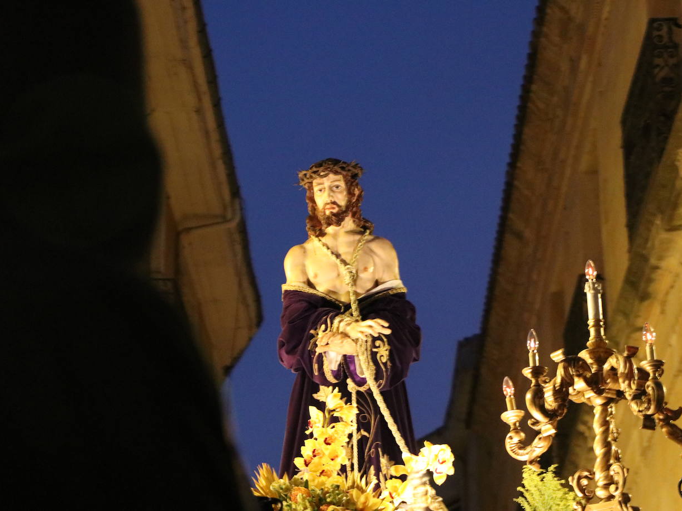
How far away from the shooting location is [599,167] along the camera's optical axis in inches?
1178

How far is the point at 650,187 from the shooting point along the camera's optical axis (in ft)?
70.1

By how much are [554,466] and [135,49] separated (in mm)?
9692

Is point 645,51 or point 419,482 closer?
point 419,482

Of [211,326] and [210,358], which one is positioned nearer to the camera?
[210,358]

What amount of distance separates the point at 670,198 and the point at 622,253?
5.97 m

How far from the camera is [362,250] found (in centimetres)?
1481

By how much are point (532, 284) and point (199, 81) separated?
10.8 meters

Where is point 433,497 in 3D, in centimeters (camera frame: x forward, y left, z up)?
(1036, -30, -78)

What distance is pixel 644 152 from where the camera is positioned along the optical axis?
2362 centimetres

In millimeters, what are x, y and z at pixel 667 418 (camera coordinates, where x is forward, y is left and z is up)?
(13802, -1408, -705)

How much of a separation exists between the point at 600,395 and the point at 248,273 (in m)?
21.1

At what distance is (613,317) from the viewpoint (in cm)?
2403

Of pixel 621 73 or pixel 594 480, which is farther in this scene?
pixel 621 73

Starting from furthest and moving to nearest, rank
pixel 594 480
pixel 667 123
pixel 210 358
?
1. pixel 667 123
2. pixel 594 480
3. pixel 210 358

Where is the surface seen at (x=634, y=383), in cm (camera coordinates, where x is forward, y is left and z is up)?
(1352, -124, -54)

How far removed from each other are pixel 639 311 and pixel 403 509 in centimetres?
1278

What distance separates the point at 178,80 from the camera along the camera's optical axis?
2727cm

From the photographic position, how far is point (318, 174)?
49.8 feet

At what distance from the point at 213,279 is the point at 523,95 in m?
3.89

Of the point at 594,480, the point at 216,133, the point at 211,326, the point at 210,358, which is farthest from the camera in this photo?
the point at 211,326

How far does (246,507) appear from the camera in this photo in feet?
6.85

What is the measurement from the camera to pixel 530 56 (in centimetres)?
3178
